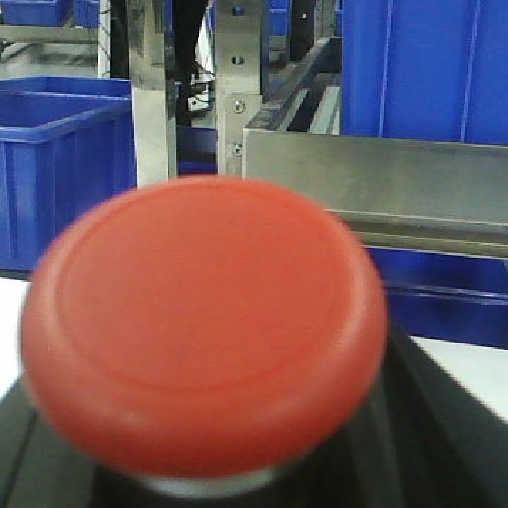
How far should the jaws open to grab the red button, in millimetres? A rough figure will do. Leave out the unit.
Answer: 39
camera to the red button distance pls
Answer in millimetres. A rough figure will do. Leave out the unit.
Answer: 74
